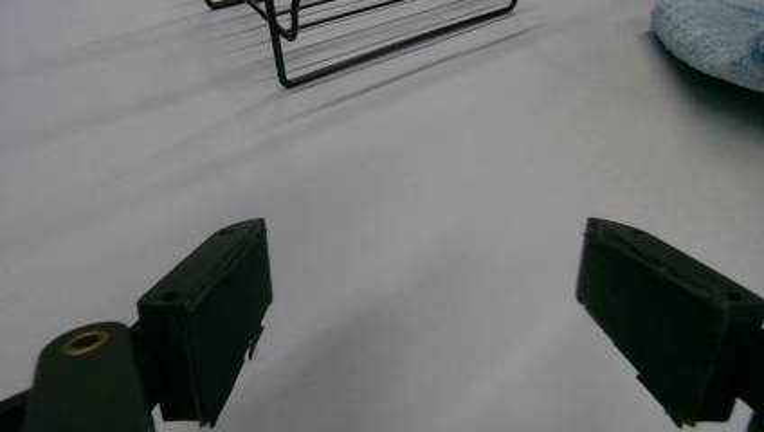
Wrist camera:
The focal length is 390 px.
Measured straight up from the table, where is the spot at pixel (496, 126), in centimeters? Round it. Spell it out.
Zero centimetres
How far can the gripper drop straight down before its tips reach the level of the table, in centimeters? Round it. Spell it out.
Four centimetres
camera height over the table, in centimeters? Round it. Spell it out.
Fourteen centimetres
